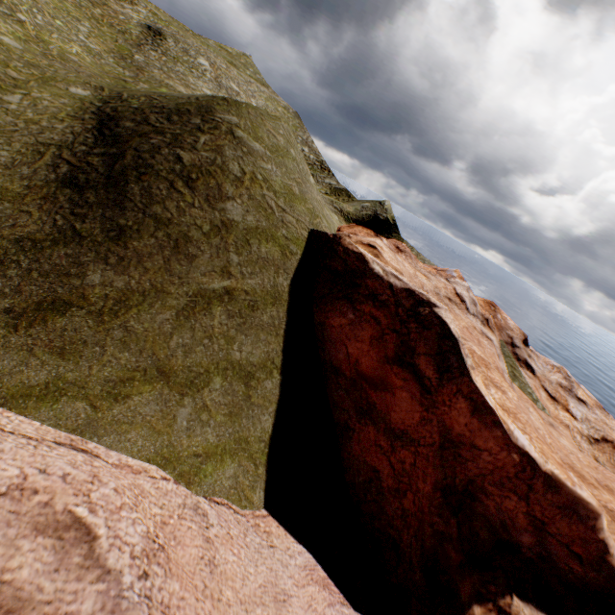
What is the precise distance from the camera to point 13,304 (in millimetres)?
11391

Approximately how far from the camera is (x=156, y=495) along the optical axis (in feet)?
34.1

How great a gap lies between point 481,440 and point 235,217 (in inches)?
649

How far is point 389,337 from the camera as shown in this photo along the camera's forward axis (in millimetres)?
17016

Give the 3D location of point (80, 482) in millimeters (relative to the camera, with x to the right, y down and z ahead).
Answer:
(-6565, 5066, 8883)

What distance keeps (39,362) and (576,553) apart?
82.1ft

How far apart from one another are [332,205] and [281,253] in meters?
20.1

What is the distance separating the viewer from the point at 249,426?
1412 cm

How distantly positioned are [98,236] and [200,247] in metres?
4.28

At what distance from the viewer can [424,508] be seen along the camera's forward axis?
14039 millimetres

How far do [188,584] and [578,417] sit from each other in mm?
34822

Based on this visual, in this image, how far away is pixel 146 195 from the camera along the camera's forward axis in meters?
15.1

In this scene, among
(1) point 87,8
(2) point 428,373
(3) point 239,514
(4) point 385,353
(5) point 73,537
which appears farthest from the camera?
(1) point 87,8

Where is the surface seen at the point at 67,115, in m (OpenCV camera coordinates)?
(-13.60, -10.87, 17.44)

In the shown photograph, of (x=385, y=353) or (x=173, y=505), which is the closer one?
(x=173, y=505)

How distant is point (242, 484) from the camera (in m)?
12.9

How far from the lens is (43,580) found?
703cm

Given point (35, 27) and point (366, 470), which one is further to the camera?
point (35, 27)

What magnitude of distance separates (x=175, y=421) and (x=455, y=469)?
13.1m

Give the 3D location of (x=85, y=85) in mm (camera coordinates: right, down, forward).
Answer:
(-15170, -15170, 20969)

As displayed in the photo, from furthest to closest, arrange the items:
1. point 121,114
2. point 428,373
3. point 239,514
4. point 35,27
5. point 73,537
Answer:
1. point 35,27
2. point 121,114
3. point 428,373
4. point 239,514
5. point 73,537

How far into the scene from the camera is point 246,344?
1537 centimetres

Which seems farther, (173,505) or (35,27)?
(35,27)
